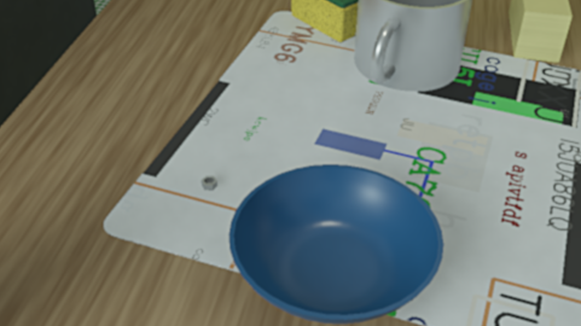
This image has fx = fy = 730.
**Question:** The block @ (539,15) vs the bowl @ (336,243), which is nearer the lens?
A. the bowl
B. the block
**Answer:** A. the bowl

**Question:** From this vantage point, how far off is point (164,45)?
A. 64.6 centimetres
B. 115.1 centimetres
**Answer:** A. 64.6 centimetres

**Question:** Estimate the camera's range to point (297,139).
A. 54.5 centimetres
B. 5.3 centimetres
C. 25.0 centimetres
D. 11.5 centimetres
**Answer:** A. 54.5 centimetres

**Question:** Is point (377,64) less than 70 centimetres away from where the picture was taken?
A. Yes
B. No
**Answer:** A. Yes

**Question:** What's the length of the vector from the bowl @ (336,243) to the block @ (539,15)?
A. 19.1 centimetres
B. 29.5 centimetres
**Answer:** B. 29.5 centimetres

